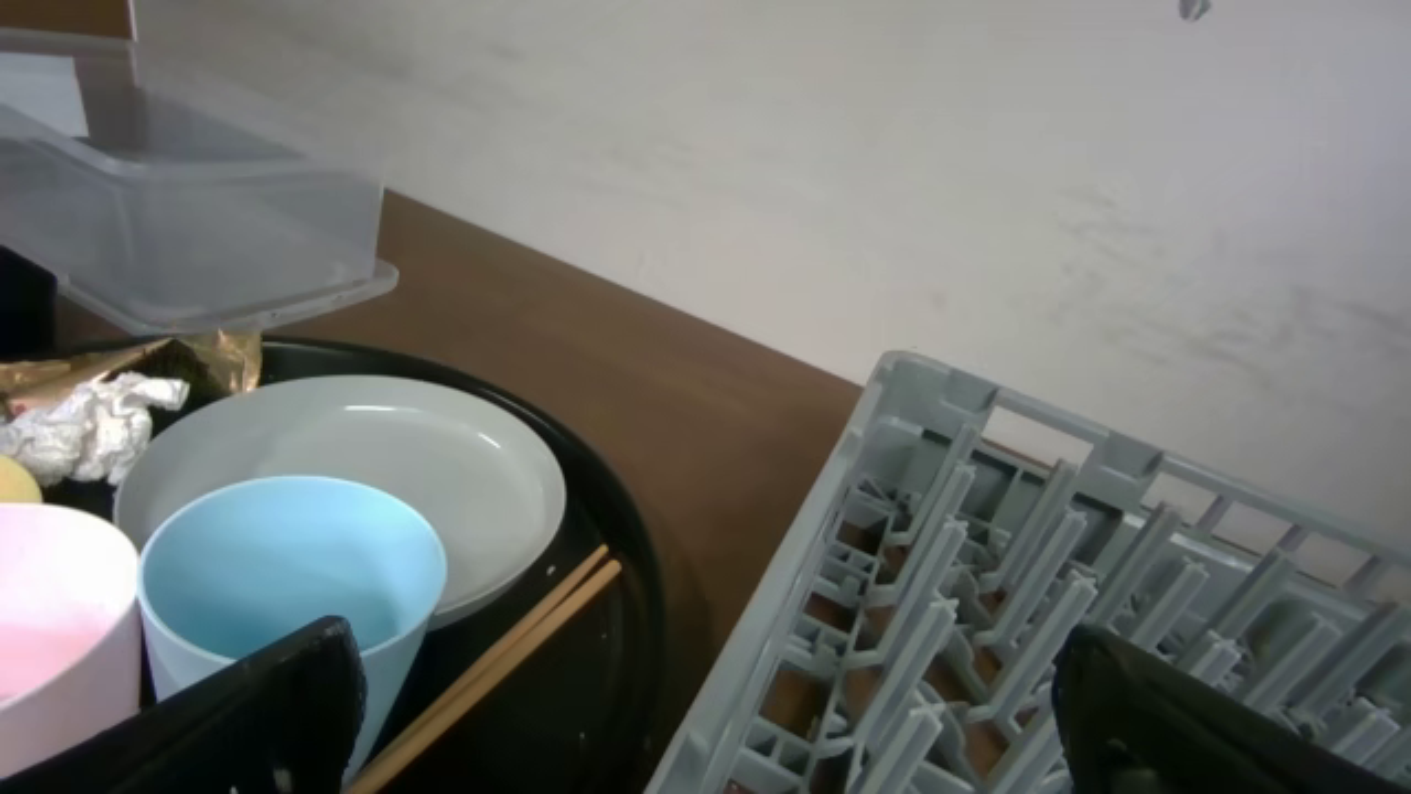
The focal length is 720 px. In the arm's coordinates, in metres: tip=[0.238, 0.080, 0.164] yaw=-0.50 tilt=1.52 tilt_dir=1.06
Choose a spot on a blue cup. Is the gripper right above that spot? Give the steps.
Blue cup: at (289, 585)
Going straight down, the gripper lands: below the picture
Offset right in the picture: about -0.109 m
Offset up in the picture: about 0.110 m
Picture right, in the arm's axes = (cos(yaw), sin(yaw)) = (cos(-0.50), sin(-0.50)) = (0.878, -0.479)
Picture up, in the arm's axes = (-sin(yaw), cos(yaw)) = (0.479, 0.878)
Move = offset right * picture right + offset up * picture up = -0.109 * (0.878, -0.479) + 0.110 * (0.479, 0.878) = (-0.043, 0.149) m
Target = tip + move = (0.238, 0.080) + (-0.043, 0.149) = (0.195, 0.229) m
Length of the move = sqrt((-0.043)^2 + 0.149^2) = 0.155 m
Lined up (within 0.02 m)? 0.155 >= 0.02, so no
